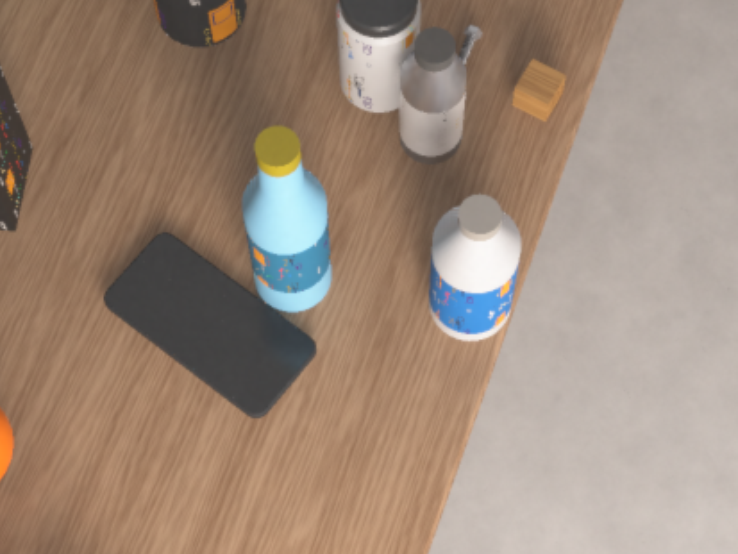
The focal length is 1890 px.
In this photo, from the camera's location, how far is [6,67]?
60.27 inches

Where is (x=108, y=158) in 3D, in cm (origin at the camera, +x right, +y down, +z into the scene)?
(-20.7, -9.4, 150.0)

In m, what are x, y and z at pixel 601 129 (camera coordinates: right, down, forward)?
(0.293, -0.186, 2.373)

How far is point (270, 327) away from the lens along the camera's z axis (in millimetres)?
1437

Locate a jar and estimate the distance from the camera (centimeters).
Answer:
(376, 34), 139.3 centimeters

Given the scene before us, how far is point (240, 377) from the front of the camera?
1.422 m

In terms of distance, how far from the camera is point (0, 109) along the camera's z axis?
138.9cm

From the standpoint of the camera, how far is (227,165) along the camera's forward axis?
1497mm

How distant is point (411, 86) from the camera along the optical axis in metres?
1.395

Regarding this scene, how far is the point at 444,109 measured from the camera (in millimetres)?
1410

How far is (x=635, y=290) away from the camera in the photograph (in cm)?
229.2
